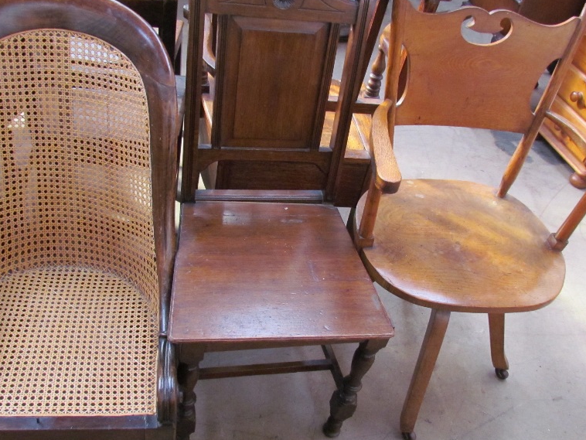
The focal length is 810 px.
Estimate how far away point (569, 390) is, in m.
2.05
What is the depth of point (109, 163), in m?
1.62
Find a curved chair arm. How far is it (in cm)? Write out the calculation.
Position in the image: (379, 172)
Edges: (366, 247), (389, 100)
Apparent size = sqrt((389 - 366)^2 + (247 - 100)^2) = 149 px
Physical size ≈ 30.5 cm
Depth = focal length * physical size / apparent size = 810 * 30.5 / 149 = 165.8 cm
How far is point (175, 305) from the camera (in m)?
1.53
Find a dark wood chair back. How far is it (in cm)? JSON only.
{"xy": [271, 79], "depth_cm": 169.5}
